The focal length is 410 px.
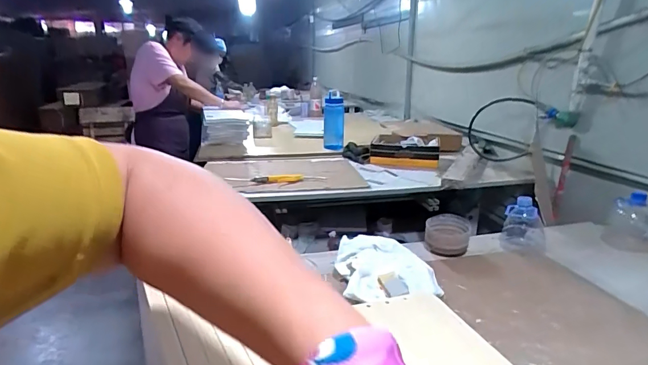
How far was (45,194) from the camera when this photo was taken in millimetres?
197

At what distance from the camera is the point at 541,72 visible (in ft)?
5.610

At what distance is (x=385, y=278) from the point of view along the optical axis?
31.97 inches

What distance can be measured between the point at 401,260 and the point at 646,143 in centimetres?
101.4

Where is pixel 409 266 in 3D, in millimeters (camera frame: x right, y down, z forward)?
(171, 168, 824)

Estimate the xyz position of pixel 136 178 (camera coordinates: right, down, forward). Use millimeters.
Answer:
(-111, -2, 242)

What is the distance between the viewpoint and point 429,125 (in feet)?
8.776

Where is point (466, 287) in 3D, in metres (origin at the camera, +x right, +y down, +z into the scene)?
(0.288, 0.211, 0.828)

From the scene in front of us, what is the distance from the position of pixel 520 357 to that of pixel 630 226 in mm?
616

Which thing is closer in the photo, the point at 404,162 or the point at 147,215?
the point at 147,215

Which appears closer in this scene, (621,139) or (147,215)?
(147,215)

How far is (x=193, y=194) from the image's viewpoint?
0.234 meters

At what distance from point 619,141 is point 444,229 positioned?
2.779 ft

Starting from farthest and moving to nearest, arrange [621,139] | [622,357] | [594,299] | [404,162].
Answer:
[404,162]
[621,139]
[594,299]
[622,357]

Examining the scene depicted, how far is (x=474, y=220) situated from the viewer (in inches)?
80.49

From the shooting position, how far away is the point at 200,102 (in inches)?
109.77

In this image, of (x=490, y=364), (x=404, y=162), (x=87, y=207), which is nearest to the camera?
(x=87, y=207)

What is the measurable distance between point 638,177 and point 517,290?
0.889 meters

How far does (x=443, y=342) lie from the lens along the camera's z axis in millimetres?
587

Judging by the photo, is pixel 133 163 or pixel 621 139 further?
pixel 621 139

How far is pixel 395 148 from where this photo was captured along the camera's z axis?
193.6 cm

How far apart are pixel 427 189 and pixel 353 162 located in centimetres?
46.6
